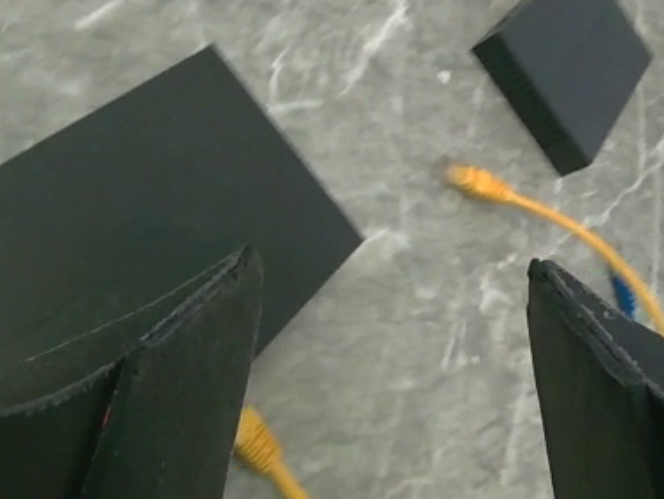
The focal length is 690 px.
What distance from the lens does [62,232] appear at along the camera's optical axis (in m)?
0.22

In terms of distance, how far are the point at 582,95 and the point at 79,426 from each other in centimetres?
39.9

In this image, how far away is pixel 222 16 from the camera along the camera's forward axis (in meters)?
0.30

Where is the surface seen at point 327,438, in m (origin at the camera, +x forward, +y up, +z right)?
(0.285, -0.075, -0.001)

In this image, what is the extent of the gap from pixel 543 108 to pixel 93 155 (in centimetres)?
26.4

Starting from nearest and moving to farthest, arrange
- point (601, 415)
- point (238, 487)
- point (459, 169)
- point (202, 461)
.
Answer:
point (601, 415)
point (202, 461)
point (238, 487)
point (459, 169)

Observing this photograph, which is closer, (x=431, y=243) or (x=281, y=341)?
(x=281, y=341)

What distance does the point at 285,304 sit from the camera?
25.9 cm

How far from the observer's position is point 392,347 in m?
0.31

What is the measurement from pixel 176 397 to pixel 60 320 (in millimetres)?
123

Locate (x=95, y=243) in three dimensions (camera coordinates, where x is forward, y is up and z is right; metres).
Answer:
(0.226, 0.002, -0.073)

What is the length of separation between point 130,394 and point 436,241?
0.27 meters

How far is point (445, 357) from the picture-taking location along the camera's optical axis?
1.079ft

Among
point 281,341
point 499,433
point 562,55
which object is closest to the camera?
point 281,341

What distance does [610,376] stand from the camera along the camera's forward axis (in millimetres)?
84

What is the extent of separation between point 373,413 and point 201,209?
0.382ft

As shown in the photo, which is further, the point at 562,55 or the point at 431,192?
the point at 562,55

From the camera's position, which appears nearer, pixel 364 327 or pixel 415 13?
pixel 364 327

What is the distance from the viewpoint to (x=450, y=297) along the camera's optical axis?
341 mm

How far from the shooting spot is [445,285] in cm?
34.0

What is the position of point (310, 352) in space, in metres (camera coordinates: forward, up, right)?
(0.289, -0.041, -0.008)

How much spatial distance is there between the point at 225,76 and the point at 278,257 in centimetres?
7.3

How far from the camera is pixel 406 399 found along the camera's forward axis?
310 mm
